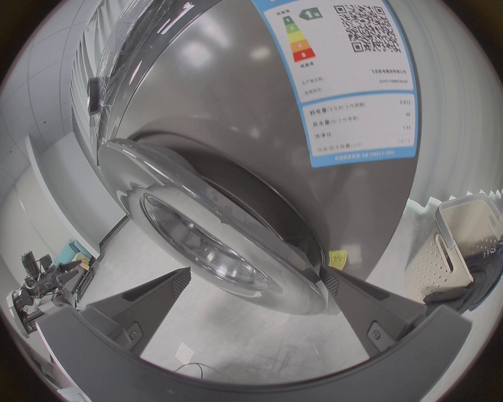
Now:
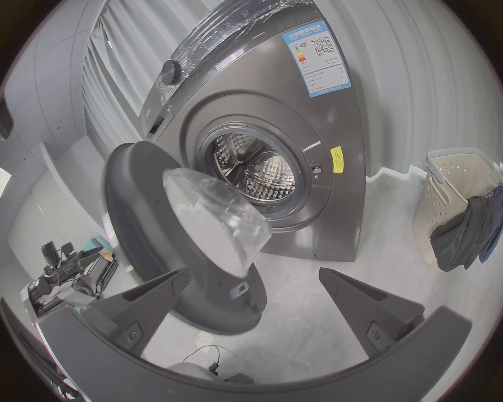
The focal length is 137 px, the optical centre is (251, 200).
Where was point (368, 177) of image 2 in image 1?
hidden
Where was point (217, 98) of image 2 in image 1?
[144, 138]
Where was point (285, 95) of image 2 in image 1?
[251, 151]
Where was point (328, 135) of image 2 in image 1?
[331, 234]
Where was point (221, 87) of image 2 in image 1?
[143, 122]
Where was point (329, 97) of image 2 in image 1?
[358, 172]
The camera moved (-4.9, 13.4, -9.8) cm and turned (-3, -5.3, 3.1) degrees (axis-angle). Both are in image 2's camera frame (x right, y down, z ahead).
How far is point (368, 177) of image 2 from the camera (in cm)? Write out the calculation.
Match in image 1: hidden, so can't triangulate
Estimated depth ≈ 69.6 cm
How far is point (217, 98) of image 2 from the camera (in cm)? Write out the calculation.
Match in image 1: (144, 138)
Lens distortion: too large to triangulate
Estimated depth ≈ 23.1 cm
